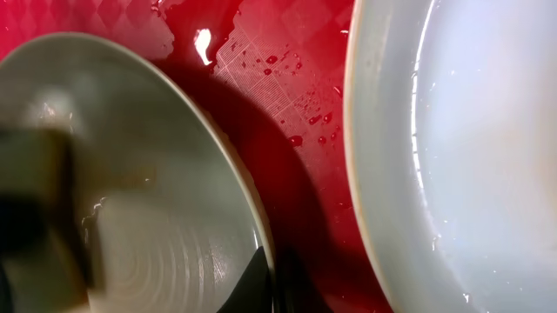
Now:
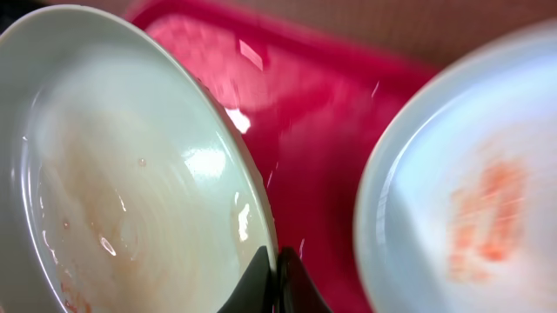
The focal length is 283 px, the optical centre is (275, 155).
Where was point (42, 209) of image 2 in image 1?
out of view
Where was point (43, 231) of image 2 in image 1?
out of view
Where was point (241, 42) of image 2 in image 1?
out of view
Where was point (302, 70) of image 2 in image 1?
out of view
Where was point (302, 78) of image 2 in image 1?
out of view
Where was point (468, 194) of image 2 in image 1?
out of view
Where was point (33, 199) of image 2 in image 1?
out of view
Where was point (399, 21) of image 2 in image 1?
out of view
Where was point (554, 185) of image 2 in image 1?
out of view
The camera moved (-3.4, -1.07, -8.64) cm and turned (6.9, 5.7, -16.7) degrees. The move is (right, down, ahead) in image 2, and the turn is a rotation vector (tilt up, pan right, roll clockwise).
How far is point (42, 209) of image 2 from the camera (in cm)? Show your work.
In image 1: out of view, so can't triangulate
Depth by eye ≈ 14.0 cm
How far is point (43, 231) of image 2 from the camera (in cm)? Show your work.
In image 1: out of view, so can't triangulate
Depth by eye ≈ 14.1 cm
